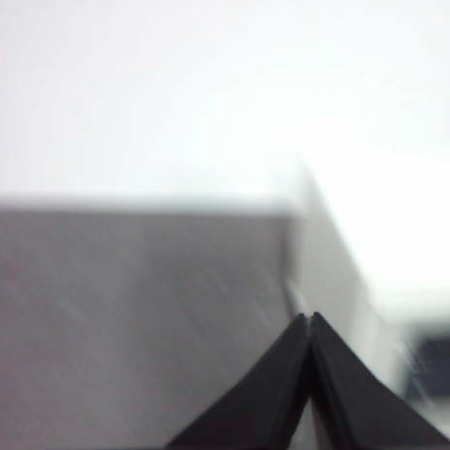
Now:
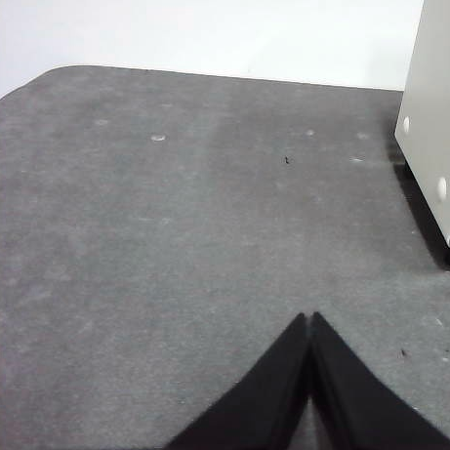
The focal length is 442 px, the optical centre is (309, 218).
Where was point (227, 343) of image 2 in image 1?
out of view
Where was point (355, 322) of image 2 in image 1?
out of view
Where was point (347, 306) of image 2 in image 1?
out of view
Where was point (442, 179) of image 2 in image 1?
hidden
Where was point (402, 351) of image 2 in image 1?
out of view
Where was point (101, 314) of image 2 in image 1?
out of view
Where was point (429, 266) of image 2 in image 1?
hidden
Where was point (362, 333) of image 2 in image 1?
out of view
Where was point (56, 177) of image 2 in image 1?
out of view
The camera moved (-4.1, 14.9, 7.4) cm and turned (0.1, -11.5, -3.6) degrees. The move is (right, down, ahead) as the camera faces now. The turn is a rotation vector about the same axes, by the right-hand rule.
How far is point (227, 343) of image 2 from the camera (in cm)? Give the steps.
In image 1: out of view, so can't triangulate
Depth by eye ≈ 26.4 cm
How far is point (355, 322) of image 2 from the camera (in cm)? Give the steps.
In image 1: out of view, so can't triangulate
Depth by eye ≈ 28.6 cm
